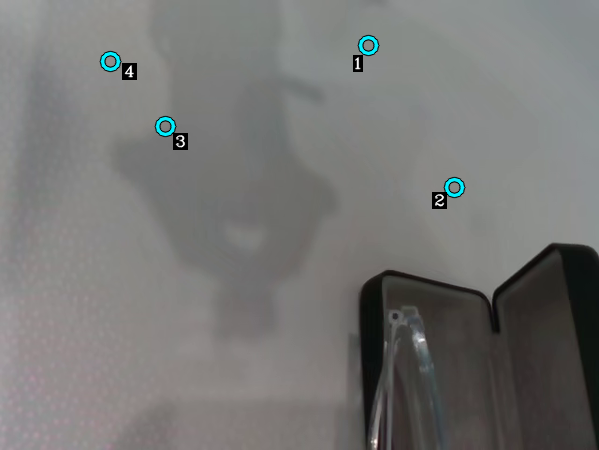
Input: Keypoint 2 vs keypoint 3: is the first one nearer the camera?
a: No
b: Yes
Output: a: No
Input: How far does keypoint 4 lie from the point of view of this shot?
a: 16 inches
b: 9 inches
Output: b: 9 inches
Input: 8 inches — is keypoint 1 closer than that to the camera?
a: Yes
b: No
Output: b: No
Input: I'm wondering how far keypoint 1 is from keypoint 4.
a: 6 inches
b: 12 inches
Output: a: 6 inches
